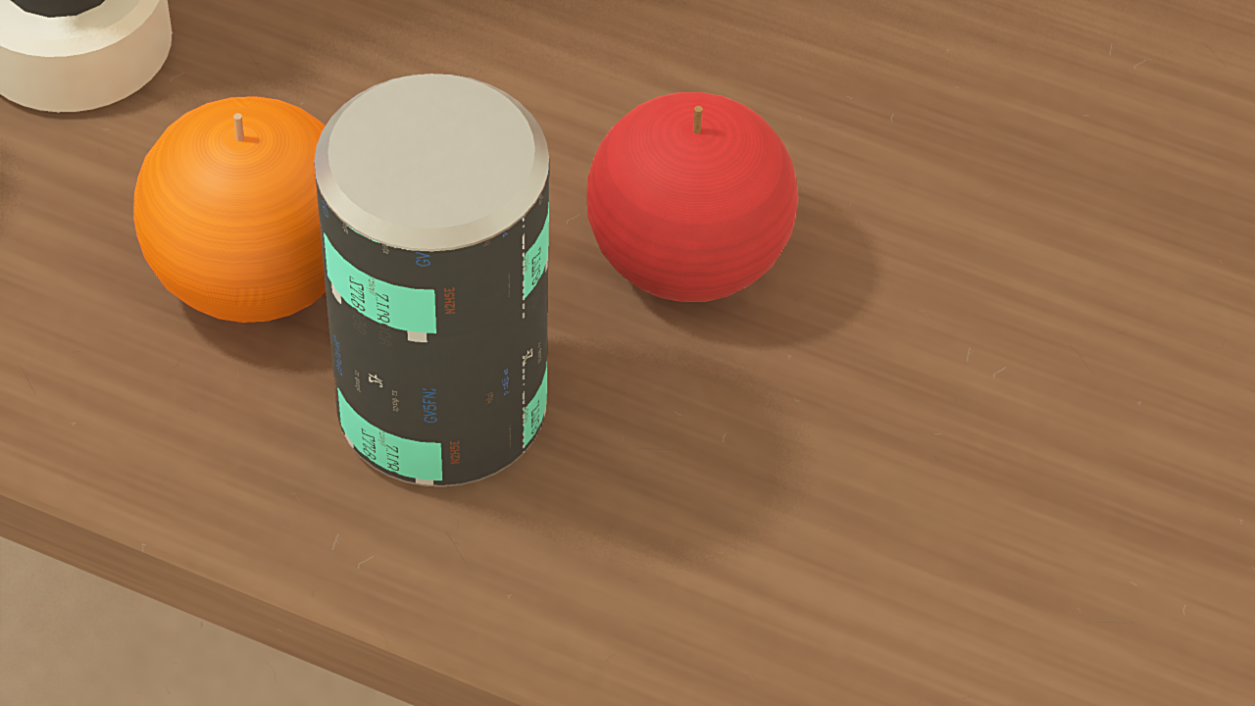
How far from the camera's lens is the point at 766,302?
2.933 feet

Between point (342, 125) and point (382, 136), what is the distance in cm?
1.2

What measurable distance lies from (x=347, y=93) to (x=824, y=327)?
0.619 ft

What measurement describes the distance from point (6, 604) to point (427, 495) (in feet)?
3.290

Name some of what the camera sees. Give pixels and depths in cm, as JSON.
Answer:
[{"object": "can", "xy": [436, 276], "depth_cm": 76.0}]

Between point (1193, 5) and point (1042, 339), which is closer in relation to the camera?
point (1042, 339)

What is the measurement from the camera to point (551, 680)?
0.804m

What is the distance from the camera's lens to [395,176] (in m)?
0.761

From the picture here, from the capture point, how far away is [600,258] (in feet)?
2.964

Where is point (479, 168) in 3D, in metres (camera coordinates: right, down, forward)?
(-0.041, -0.052, 0.764)

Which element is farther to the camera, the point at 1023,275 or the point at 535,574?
the point at 1023,275

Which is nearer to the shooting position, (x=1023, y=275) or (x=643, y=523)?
(x=643, y=523)

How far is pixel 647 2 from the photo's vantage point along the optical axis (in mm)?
977

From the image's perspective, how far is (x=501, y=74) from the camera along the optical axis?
0.953 metres

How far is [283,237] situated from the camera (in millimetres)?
837

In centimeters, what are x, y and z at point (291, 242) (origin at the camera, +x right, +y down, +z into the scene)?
(-10.3, -3.4, 83.9)

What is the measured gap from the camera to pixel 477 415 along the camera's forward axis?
81.5cm

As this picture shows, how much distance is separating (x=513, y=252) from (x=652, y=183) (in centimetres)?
9.4
